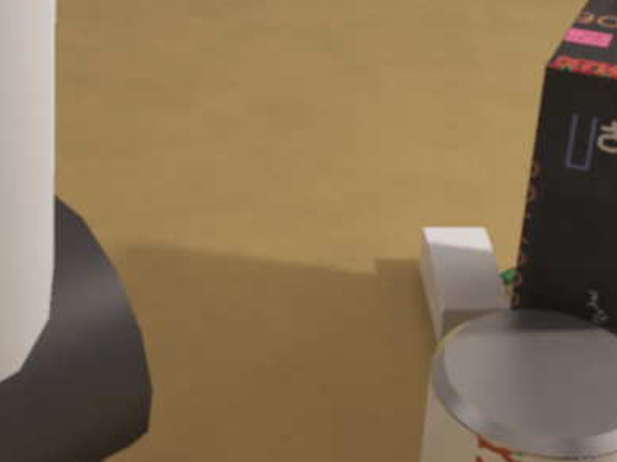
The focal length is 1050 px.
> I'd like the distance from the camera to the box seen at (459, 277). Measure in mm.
540 millimeters
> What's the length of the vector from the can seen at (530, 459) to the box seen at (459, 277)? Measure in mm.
228 millimeters
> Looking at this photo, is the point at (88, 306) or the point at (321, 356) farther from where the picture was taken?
The point at (321, 356)
